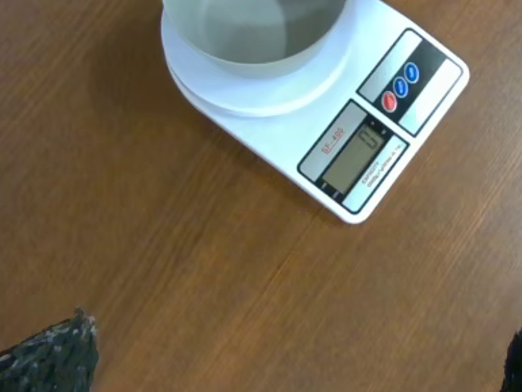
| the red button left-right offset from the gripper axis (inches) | right: 2.4 |
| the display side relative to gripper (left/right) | right |
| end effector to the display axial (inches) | 8.8 |
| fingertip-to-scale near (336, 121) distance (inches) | 9.6 |
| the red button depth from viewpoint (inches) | 12.9 |
